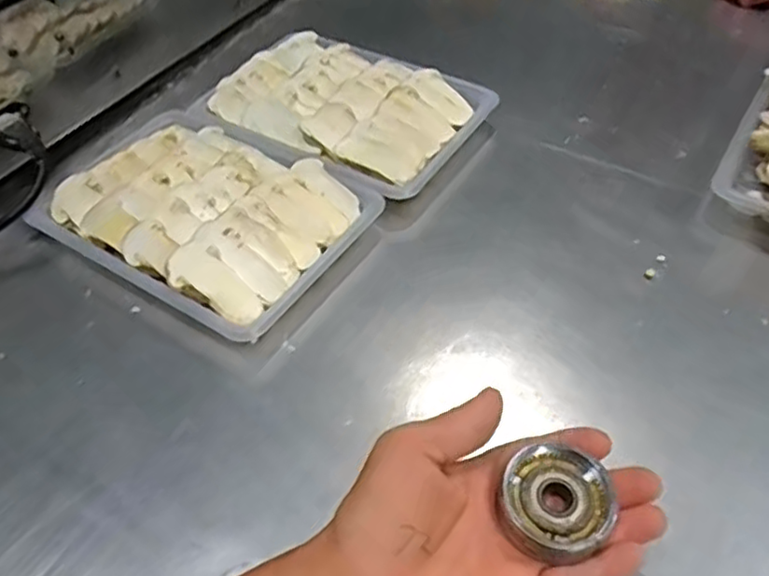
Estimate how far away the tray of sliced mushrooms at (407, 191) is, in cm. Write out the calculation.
Opposite edges: (186, 112), (498, 96)
True size ≈ 24.9 cm
Size in the image = √((498 − 186)² + (112 − 96)²) = 312 px
Focal length ≈ 670 px
Distance = focal length × true size ÷ size in the image = 670 × 24.9 ÷ 312 = 53.5 cm
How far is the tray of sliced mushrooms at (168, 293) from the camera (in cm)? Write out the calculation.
Opposite edges: (50, 180), (284, 315)
True size ≈ 18.5 cm
Size in the image = √((284 − 50)² + (315 − 180)²) = 270 px
Distance = focal length × true size ÷ size in the image = 670 × 18.5 ÷ 270 = 45.9 cm
